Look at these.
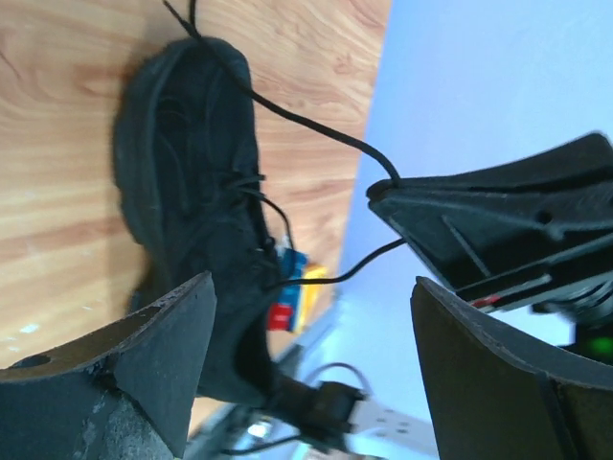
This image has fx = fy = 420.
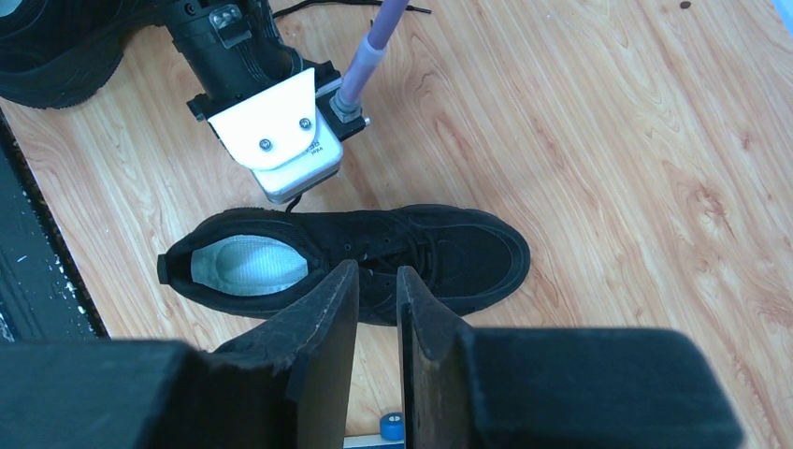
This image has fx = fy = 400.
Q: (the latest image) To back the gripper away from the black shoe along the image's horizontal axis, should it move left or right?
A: right
